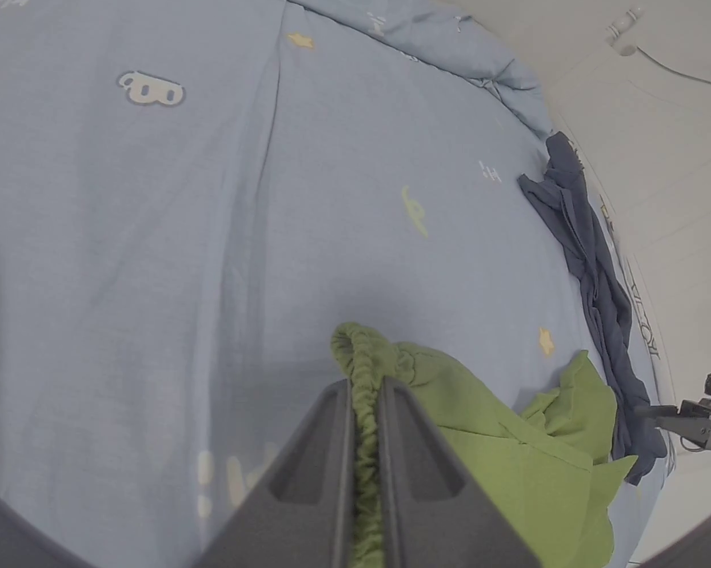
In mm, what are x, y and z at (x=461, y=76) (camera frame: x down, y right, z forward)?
(-423, 221, 495)

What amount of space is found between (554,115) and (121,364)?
53.98 inches

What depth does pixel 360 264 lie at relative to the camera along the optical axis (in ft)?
0.681

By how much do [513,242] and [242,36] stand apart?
38.8cm

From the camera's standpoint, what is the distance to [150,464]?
0.110 meters

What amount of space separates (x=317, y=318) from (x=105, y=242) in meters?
0.125

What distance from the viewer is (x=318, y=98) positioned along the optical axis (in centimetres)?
24.3

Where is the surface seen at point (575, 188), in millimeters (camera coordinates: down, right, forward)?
(-167, 415, 454)

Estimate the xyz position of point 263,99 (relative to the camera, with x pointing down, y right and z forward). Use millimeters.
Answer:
(-149, -78, 208)

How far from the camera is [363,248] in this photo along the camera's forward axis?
0.213 metres

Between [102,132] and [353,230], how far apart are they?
18.4cm

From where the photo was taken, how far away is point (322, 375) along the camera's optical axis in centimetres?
16.9

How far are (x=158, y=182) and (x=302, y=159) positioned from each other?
105 mm

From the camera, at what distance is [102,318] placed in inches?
4.59

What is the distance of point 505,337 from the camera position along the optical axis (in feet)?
0.880

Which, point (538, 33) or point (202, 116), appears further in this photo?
point (538, 33)

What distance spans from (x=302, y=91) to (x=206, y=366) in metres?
0.241

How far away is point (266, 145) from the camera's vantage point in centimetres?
19.6

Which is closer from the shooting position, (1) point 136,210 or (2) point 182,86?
(1) point 136,210

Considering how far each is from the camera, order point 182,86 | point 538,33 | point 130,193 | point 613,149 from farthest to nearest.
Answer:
point 538,33 → point 613,149 → point 182,86 → point 130,193

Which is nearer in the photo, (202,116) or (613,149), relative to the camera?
(202,116)

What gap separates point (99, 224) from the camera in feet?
0.410

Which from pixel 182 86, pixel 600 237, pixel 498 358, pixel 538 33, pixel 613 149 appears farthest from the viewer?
pixel 538 33
